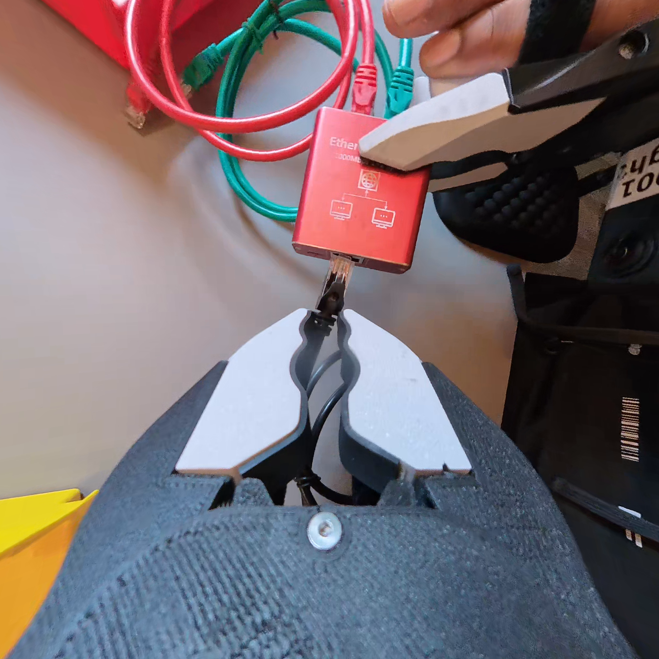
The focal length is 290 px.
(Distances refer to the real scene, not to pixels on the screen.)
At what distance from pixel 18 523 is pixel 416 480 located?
0.578ft

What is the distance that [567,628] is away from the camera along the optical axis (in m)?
0.040

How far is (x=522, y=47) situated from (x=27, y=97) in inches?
10.66

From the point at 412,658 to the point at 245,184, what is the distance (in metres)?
0.227

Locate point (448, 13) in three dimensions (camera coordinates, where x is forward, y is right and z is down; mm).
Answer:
(107, 43, -115)

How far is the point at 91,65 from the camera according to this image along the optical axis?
19.1cm

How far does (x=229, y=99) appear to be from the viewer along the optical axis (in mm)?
186

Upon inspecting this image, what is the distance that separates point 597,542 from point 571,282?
245 mm

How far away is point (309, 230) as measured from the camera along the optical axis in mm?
133

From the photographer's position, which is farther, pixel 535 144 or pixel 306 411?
pixel 535 144

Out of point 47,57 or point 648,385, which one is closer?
point 47,57

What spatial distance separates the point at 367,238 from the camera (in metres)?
0.134

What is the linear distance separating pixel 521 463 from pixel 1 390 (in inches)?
9.95

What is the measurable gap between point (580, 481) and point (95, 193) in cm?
42.0

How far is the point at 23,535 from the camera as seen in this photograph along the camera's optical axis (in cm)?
11.1

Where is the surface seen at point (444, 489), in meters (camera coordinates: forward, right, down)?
(0.060, 0.024, 0.033)

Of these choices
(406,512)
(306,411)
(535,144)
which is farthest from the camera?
(535,144)

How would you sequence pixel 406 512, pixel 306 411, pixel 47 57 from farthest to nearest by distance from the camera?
pixel 47 57 > pixel 306 411 > pixel 406 512

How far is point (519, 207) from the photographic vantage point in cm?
28.5

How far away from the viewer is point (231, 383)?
0.085m

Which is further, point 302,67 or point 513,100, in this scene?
point 302,67

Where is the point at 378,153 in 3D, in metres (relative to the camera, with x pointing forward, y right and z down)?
(0.124, 0.020, -0.075)

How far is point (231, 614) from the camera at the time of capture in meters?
0.040
